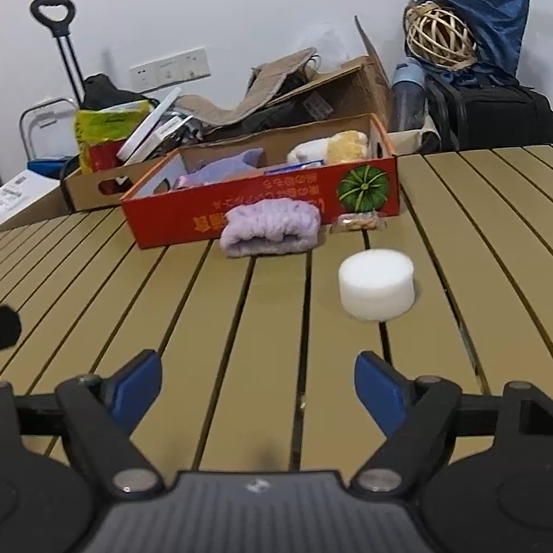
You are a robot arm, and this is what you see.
### Which statement about distance from the camera is false: the small snack packet @ (357,223) is nearer or the white foam cylinder @ (377,284) is nearer?
A: the small snack packet is nearer
B: the white foam cylinder is nearer
A: the small snack packet is nearer

### First claim: the white foam cylinder @ (377,284) is closer to the camera than the small snack packet @ (357,223). Second claim: the small snack packet @ (357,223) is closer to the camera than the white foam cylinder @ (377,284). Which should be accepted, the first claim or the second claim?
A: the first claim
B: the second claim
A: the first claim

### After a left-right mirror of this image, would the white foam cylinder @ (377,284) sit in the right or left half?
A: right
B: left
B: left

